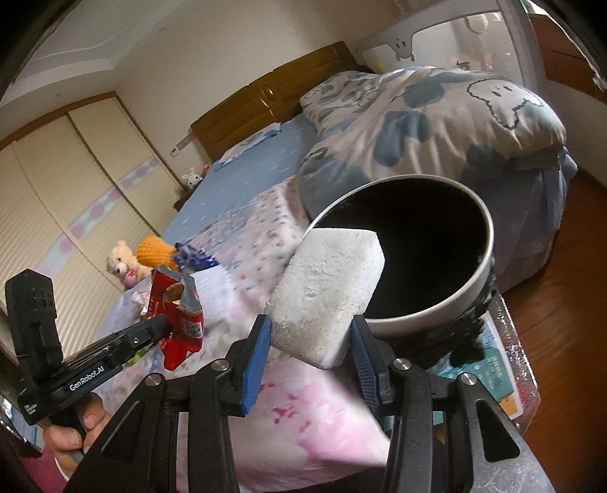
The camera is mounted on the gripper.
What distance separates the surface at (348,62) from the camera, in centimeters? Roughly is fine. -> 157 cm.
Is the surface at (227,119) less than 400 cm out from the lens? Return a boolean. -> True
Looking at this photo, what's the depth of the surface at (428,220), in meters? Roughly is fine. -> 0.27 m.
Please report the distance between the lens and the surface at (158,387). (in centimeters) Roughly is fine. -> 6 cm.
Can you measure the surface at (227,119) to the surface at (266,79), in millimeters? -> 571 mm.
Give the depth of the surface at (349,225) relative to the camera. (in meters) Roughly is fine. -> 0.30 m.
